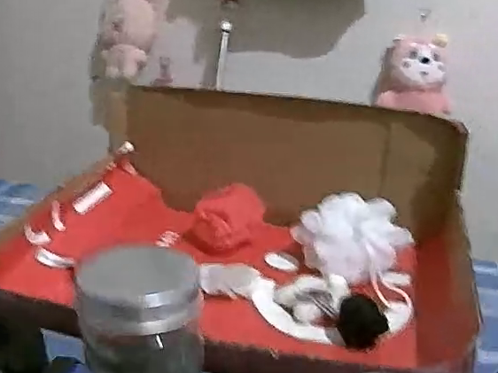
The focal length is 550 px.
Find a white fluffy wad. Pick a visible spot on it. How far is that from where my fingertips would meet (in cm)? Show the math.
Where the fingertips would meet: pixel (293, 366), depth ≈ 12.9 cm
White fluffy wad: pixel (349, 237), depth ≈ 47.7 cm
Forward = object depth − fingertip depth = 47.7 − 12.9 = 34.8 cm
Right of the fingertips ≈ 5.2 cm
Down from the fingertips ≈ -1.8 cm
Distance = √(forward² + right² + down²) = √(34.8² + 5.2² + (-1.8)²) = 35.2 cm
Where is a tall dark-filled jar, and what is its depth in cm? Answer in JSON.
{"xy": [138, 296], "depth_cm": 21.6}
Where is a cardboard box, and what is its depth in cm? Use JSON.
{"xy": [300, 152], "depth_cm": 55.5}
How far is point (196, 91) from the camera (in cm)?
55.4
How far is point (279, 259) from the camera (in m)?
0.519
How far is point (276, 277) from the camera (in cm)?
48.5
